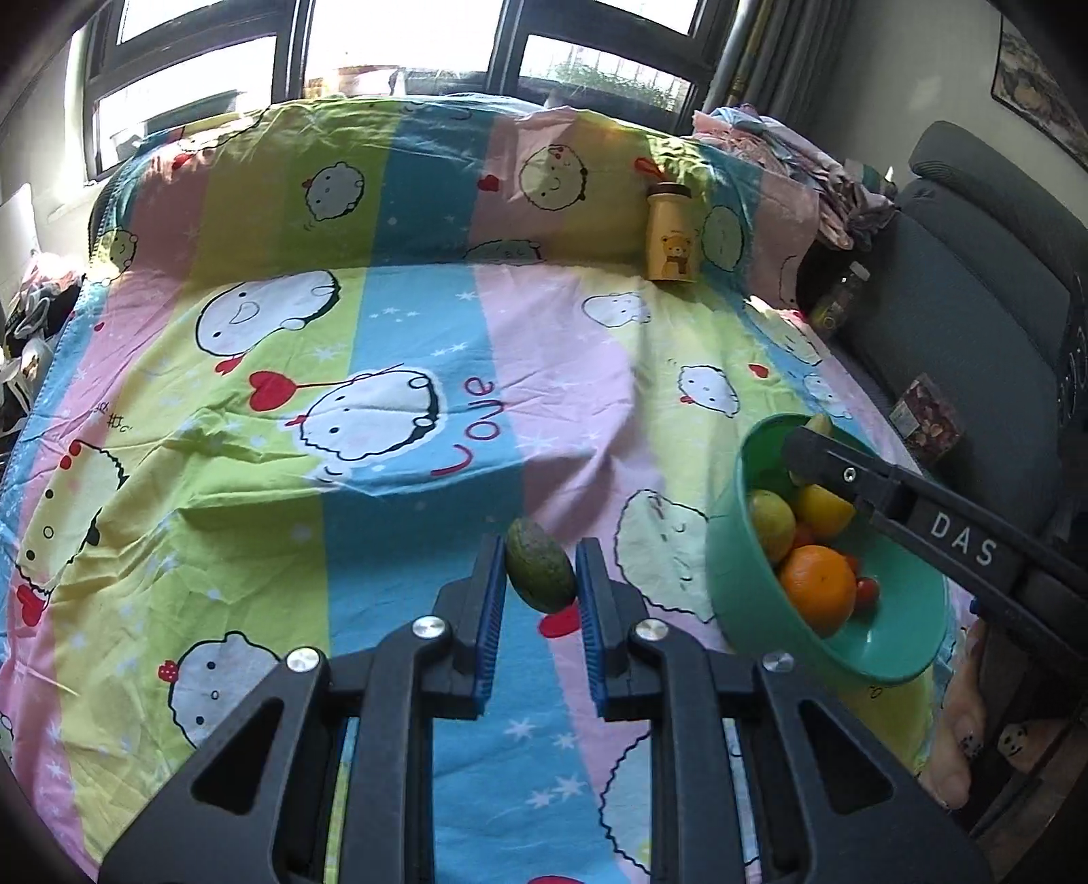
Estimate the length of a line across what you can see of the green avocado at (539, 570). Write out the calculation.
Real size ≈ 2.8 cm
Opposite edges: (508, 527), (566, 607)
Size in pixels = √((566 − 508)² + (607 − 527)²) = 99 px
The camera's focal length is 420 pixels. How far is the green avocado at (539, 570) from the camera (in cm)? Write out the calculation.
Depth = focal length × real size ÷ size in pixels = 420 × 2.8 ÷ 99 = 11.9 cm
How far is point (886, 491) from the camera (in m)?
0.080
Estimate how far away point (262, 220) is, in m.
0.365
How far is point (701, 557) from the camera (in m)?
0.253
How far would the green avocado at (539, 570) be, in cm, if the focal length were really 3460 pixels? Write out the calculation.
Depth = focal length × real size ÷ size in pixels = 3460 × 2.8 ÷ 99 = 97.9 cm
